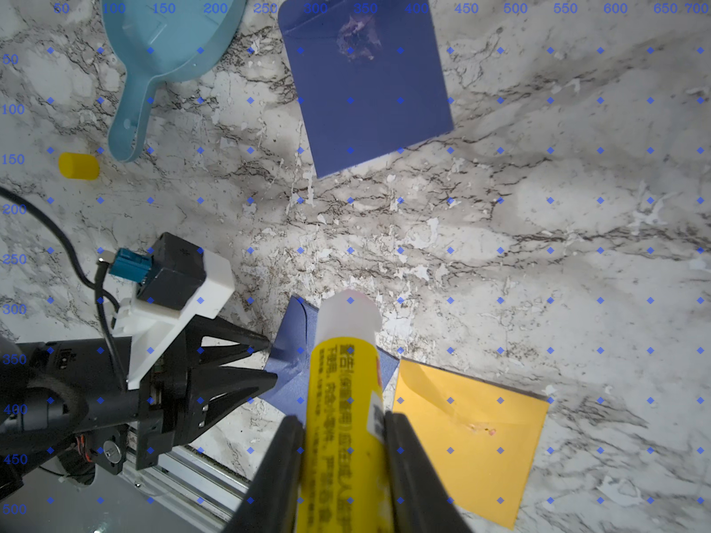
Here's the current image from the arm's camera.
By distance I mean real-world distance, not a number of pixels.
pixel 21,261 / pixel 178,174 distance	300 mm
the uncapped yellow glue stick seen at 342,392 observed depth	78 mm
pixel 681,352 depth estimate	207 mm
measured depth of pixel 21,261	374 mm
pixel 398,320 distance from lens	252 mm
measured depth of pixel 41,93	319 mm
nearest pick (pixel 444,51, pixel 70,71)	Pixel 444,51
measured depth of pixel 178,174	288 mm
